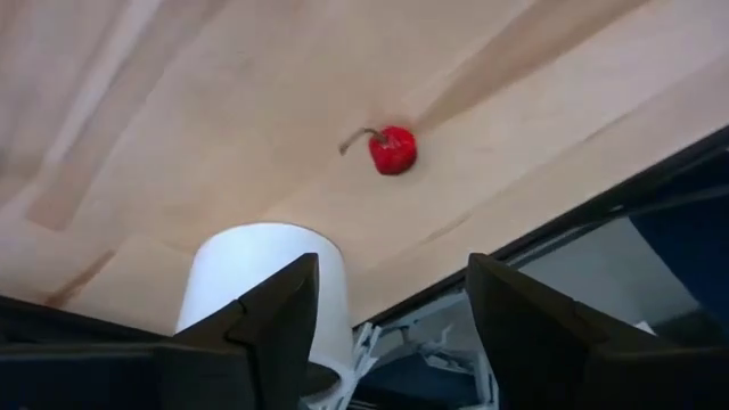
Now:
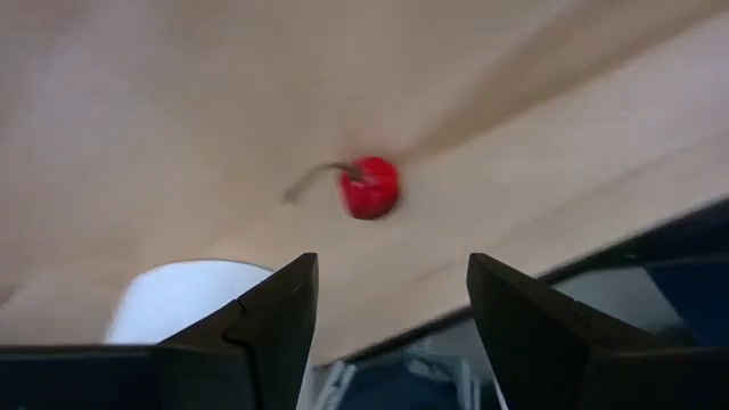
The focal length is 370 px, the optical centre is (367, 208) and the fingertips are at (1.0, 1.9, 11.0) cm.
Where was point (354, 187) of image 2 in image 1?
[381, 149]
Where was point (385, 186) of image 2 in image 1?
[405, 148]
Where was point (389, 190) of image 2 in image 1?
[408, 151]
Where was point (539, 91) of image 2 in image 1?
[525, 62]
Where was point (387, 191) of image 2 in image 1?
[407, 153]
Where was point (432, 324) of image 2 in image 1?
[445, 283]
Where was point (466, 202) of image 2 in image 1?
[470, 161]
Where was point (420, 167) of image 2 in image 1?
[433, 132]
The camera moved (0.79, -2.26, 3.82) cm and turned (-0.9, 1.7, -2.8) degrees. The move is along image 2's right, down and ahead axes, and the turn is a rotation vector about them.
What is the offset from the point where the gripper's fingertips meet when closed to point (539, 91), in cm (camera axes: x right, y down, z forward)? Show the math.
In image 1: (525, 62)
Lens distortion: small
Without the rotation = (525, 62) rotated by (0.9, -1.7, 2.8) degrees = (520, 65)
Shift in y = 65 − 91 = -26 px
Pixels from centre = 65 − 208 = -143 px
Depth = (focal length × move down − pixels from centre × move ahead) / shift = (370 × (-2.26) − (-143) × 3.82) / (-26) = (-836.2 − (-546.26)) / (-26) = -289.94 / (-26) = 11.2 cm
Right of the camera = (x − centre x) × depth / focal length = (539 − 367) × 11.2 / 370 = 5.2 cm
Down from the camera = (y − centre y) × depth / focal length = (91 − 208) × 11.2 / 370 = -3.5 cm
From the fingertips = (right, down, depth) − fingertips = (5.2, -3.5, 11.2) − (1.0, 1.9, 11.0) = (4.2, -5.4, 0.2) cm
Would closing now pinch that exact spot? no
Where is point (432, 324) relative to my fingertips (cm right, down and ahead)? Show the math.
In image 1: (445, 283)
Lens distortion: small
Without the rotation = (445, 283) rotated by (0.9, -1.7, 2.8) degrees = (430, 280)
Shift in y = 280 − 324 = -44 px
Pixels from centre = 280 − 208 = 72 px
Depth = (focal length × move down − pixels from centre × move ahead) / shift = (370 × (-2.26) − 72 × 3.82) / (-44) = (-836.2 − 275.04) / (-44) = -1111.24 / (-44) = 25.3 cm
Right of the camera = (x − centre x) × depth / focal length = (432 − 367) × 25.3 / 370 = 4.4 cm
Down from the camera = (y − centre y) × depth / focal length = (324 − 208) × 25.3 / 370 = 7.9 cm
From the fingertips = (right, down, depth) − fingertips = (4.4, 7.9, 25.3) − (1.0, 1.9, 11.0) = (3.4, 6.0, 14.3) cm
Would closing now pinch that exact spot? no
